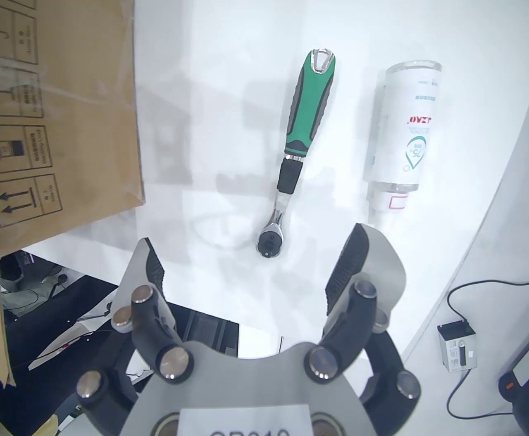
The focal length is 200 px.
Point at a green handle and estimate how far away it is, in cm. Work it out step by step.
Pixel: (315, 81)
Opposite edges: (293, 97), (324, 106)
Apparent size = √((324 − 293)² + (106 − 97)²) = 32 px
Real size ≈ 2.9 cm
Depth = focal length × real size / apparent size = 200 × 2.9 / 32 = 18.1 cm
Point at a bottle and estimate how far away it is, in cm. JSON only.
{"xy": [412, 82], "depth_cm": 14.5}
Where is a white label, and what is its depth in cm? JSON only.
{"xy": [274, 420], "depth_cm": 5.0}
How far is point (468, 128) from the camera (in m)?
0.17
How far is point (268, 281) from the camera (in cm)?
27.5
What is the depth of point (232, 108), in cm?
21.3
